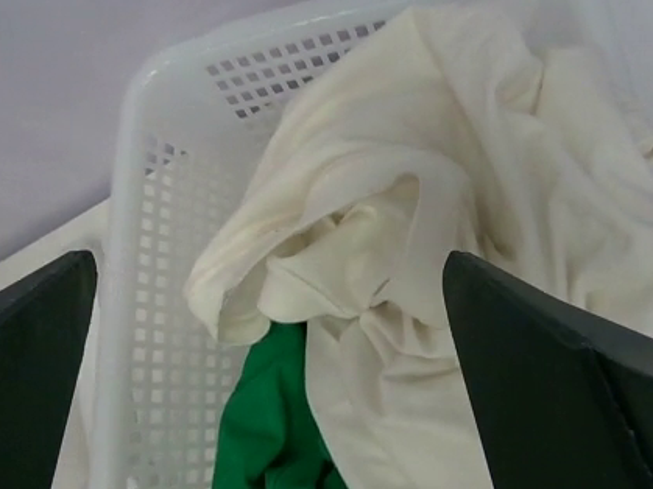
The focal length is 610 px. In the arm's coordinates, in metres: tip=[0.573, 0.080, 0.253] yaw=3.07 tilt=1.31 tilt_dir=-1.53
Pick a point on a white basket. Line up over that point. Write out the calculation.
White basket: pixel (133, 165)
Going straight down, the gripper lands at: (390, 342)
Gap right in the image ≈ -0.145 m
Gap up in the image ≈ 0.114 m
Image right, in the arm's axes = (cos(yaw), sin(yaw)) = (cos(3.07), sin(3.07)) = (-0.997, 0.072)
Image up, in the arm's axes = (-sin(yaw), cos(yaw)) = (-0.072, -0.997)
Move = gap right × image right + gap up × image up = -0.145 × (-0.997, 0.072) + 0.114 × (-0.072, -0.997) = (0.136, -0.124) m
Target = tip + move = (0.573, 0.080) + (0.136, -0.124) = (0.709, -0.044) m
Distance to move = √(0.136² + (-0.124)²) = 0.184 m
Lined up before moving (within 0.02 m)? 0.184 ≥ 0.02, so no
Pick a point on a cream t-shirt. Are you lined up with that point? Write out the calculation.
Cream t-shirt: pixel (472, 150)
Going straight down, the gripper lands at: (390, 342)
Gap right in the image ≈ 0.044 m
Gap up in the image ≈ 0.068 m
Image right, in the arm's axes = (cos(yaw), sin(yaw)) = (cos(3.07), sin(3.07)) = (-0.997, 0.072)
Image up, in the arm's axes = (-sin(yaw), cos(yaw)) = (-0.072, -0.997)
Move = gap right × image right + gap up × image up = 0.044 × (-0.997, 0.072) + 0.068 × (-0.072, -0.997) = (-0.049, -0.065) m
Target = tip + move = (0.573, 0.080) + (-0.049, -0.065) = (0.524, 0.015) m
Distance to move = √((-0.049)² + (-0.065)²) = 0.081 m
Lined up (within 0.02 m)? 0.081 ≥ 0.02, so no
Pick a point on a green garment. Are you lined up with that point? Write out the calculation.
Green garment: pixel (270, 461)
Going straight down, the gripper lands at: (390, 342)
Gap right in the image ≈ -0.075 m
Gap up in the image ≈ -0.044 m
Image right, in the arm's axes = (cos(yaw), sin(yaw)) = (cos(3.07), sin(3.07)) = (-0.997, 0.072)
Image up, in the arm's axes = (-sin(yaw), cos(yaw)) = (-0.072, -0.997)
Move = gap right × image right + gap up × image up = -0.075 × (-0.997, 0.072) + (-0.044) × (-0.072, -0.997) = (0.078, 0.038) m
Target = tip + move = (0.573, 0.080) + (0.078, 0.038) = (0.651, 0.118) m
Distance to move = √(0.078² + 0.038²) = 0.087 m
Lined up (within 0.02 m)? 0.087 ≥ 0.02, so no
